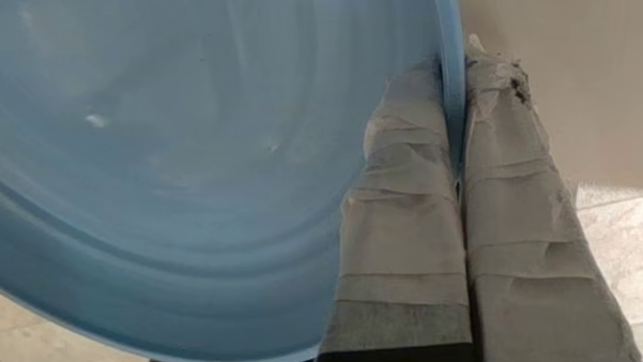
The image puts pixel (312, 16) at a depth of 16 cm.
The range from the camera to pixel (354, 105) is 16 cm.
Looking through the camera, pixel (210, 129) is about 19 cm away.
Pixel (481, 17) has a depth from the camera of 17 cm.
The distance of pixel (312, 16) from pixel (481, 17) is about 5 cm.
From the viewpoint of this photo, pixel (270, 63) is 17 cm away.
The image puts pixel (316, 91) at a depth of 17 cm.
The real-world distance between pixel (210, 129) and pixel (39, 245) is approximately 6 cm.
